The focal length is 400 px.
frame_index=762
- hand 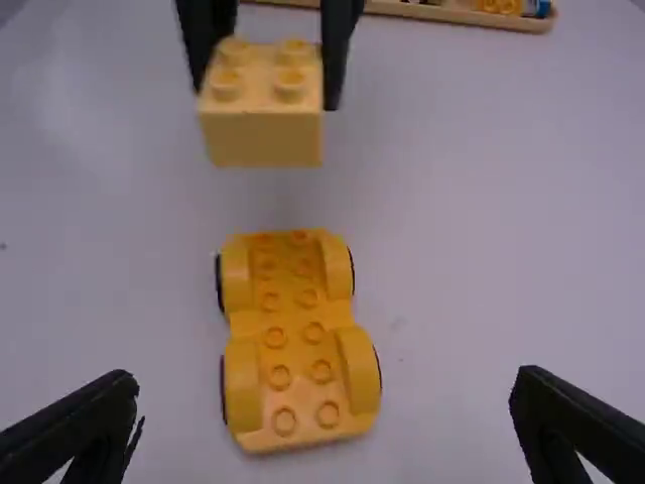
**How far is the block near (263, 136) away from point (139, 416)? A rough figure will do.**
~5 inches.

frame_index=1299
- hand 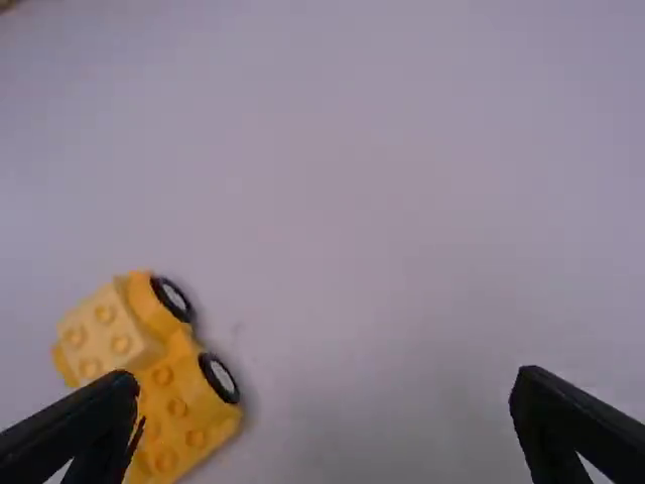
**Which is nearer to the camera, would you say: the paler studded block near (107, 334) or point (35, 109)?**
The paler studded block near (107, 334).

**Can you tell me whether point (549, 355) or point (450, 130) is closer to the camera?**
Point (549, 355).

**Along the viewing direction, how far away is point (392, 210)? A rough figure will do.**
~8 inches.

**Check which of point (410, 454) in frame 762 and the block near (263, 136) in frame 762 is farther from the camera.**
Point (410, 454) in frame 762.

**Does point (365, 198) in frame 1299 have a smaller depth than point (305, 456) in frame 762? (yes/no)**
No.

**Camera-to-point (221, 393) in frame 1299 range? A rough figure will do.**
~7 inches.

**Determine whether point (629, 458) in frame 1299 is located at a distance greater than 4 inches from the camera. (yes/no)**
No.

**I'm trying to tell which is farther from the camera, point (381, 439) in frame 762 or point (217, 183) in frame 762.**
Point (217, 183) in frame 762.

